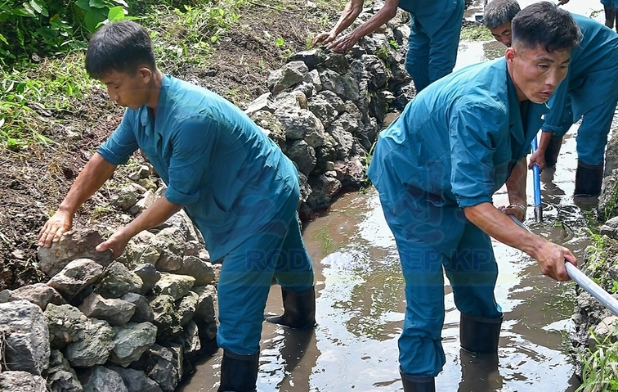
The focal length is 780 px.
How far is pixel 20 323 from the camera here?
3.53 m

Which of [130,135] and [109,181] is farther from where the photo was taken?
[109,181]

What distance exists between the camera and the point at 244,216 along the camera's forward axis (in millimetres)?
3924

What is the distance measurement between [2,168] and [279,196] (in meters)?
1.65

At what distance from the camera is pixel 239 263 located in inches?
153

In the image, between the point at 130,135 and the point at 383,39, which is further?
the point at 383,39

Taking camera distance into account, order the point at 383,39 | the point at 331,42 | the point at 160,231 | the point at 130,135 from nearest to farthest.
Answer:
1. the point at 130,135
2. the point at 160,231
3. the point at 331,42
4. the point at 383,39

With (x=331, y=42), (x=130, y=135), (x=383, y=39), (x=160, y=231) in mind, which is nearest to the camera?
(x=130, y=135)

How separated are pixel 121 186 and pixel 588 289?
112 inches

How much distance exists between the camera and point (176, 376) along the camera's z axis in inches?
166

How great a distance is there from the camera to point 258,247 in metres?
3.91

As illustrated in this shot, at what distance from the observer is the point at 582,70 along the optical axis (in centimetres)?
539

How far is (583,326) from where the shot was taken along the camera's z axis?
4.18m

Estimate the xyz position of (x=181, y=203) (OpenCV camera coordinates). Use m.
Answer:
(-0.59, 0.03, 3.61)

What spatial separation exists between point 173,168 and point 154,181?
1.53 meters

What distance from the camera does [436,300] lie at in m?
3.66

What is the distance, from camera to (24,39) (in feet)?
18.2

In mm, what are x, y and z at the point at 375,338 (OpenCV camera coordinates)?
(389, 832, 4602)

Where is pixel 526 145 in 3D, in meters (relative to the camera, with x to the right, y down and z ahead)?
(0.98, -0.23, 3.57)

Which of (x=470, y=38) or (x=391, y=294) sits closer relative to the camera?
(x=391, y=294)

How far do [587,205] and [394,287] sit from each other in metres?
1.83

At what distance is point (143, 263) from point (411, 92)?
487cm

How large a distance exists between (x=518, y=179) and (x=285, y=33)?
13.0 feet
